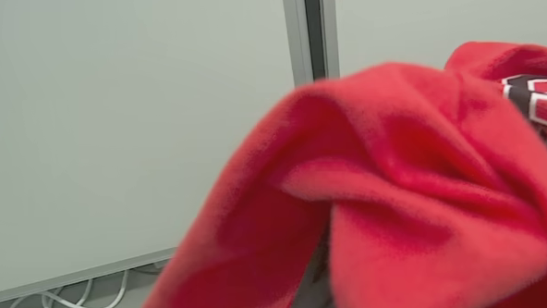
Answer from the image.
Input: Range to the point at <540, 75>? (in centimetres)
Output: 21.6 cm
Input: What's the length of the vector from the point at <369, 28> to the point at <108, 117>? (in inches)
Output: 15.7 in
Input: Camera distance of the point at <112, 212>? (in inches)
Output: 29.8 in
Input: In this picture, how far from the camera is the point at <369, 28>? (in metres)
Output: 0.695 m
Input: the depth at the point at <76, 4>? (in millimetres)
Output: 628 mm
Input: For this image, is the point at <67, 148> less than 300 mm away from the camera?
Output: nope
